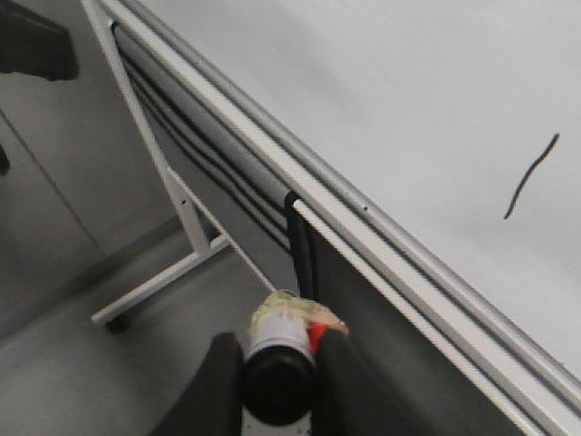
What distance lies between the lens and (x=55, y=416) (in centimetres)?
121.6

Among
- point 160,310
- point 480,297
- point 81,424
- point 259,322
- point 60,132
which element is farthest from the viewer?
point 160,310

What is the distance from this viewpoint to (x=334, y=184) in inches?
16.63

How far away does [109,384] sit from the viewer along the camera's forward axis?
4.088 feet

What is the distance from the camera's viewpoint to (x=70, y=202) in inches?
44.58

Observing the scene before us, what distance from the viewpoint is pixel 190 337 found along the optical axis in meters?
1.294

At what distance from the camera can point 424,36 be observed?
0.259 m

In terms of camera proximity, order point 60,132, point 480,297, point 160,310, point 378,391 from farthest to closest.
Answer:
point 160,310
point 60,132
point 480,297
point 378,391

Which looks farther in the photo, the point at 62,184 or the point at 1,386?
the point at 1,386

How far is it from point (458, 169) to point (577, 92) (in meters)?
0.086

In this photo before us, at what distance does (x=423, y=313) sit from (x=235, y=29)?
0.861ft

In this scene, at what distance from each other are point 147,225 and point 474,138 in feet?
3.778

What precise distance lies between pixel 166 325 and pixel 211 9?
1002 mm

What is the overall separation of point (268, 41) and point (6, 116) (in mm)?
697

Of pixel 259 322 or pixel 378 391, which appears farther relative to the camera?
pixel 259 322

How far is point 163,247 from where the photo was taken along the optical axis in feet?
4.660

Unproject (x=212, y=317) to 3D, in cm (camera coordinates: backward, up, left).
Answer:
(-132.1, -23.6, 18.6)

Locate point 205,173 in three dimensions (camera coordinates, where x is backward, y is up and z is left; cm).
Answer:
(-74.0, 5.9, 11.3)

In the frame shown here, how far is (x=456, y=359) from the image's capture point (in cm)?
42.9

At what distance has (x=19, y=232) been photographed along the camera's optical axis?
43.77 inches

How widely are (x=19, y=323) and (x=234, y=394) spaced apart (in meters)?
1.364

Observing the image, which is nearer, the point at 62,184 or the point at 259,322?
the point at 259,322

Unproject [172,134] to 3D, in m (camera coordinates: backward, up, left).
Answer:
(-0.762, 0.114, 0.161)
